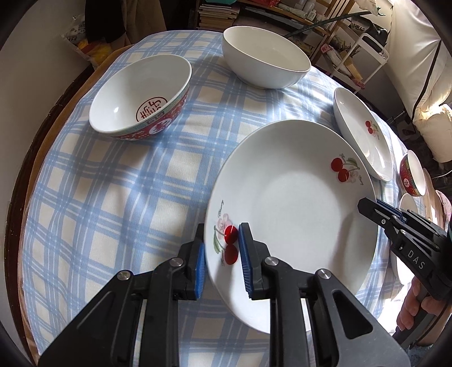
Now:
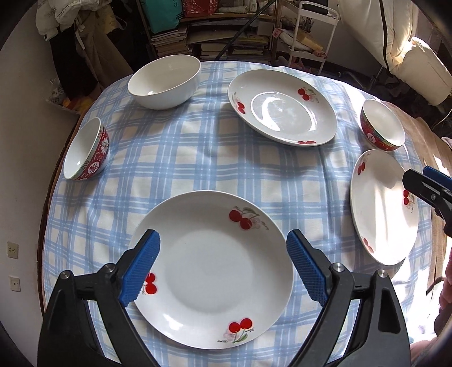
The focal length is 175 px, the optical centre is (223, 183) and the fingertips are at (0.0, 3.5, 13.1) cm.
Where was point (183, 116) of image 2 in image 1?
[282, 104]
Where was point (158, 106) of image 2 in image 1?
[250, 79]
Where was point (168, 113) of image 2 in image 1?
[262, 93]
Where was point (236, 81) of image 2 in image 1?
[337, 94]
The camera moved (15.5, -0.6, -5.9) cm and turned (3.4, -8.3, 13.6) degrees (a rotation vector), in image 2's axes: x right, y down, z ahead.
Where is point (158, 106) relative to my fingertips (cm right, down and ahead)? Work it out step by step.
Same point in image 1: (250, 79)
Lens distortion: too large to triangulate
Depth ≈ 25.9 cm
Right of the camera ≈ -11.0 cm
Down from the camera ≈ -13.0 cm
From the fingertips = (right, down, depth) - fingertips = (-11.0, -13.0, 25.9) - (0.0, 3.5, 13.1) = (-11.0, -16.5, 12.8) cm
If I closed now, would that point be between the fingertips? no
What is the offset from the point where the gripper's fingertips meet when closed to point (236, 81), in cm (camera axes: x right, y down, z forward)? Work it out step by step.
Same point in image 1: (337, 94)
Lens distortion: too large to triangulate
Depth ≈ 25.8 cm
Right of the camera ≈ 2.2 cm
Down from the camera ≈ -17.3 cm
From the fingertips = (right, down, depth) - fingertips = (2.2, -17.3, 25.8) - (0.0, 3.5, 13.1) = (2.2, -20.8, 12.7) cm
If I closed now, would that point be between the fingertips? no
